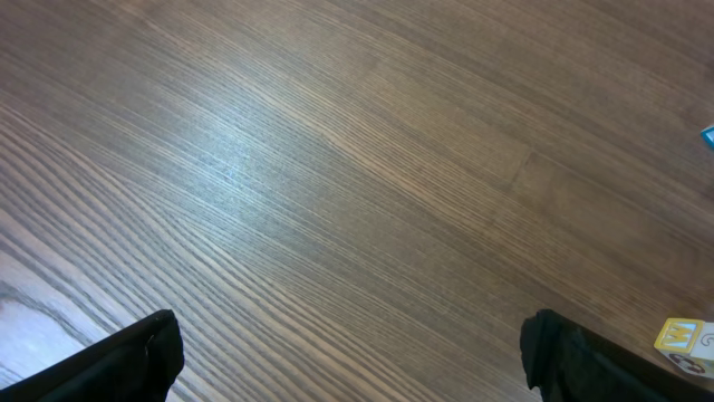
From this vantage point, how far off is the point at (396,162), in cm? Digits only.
31.9
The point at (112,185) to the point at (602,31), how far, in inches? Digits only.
19.4
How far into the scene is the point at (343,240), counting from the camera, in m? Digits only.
0.299
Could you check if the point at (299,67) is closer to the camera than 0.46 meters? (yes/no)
Yes.
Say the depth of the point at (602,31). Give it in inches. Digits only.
14.7
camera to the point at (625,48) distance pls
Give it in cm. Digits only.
36.9
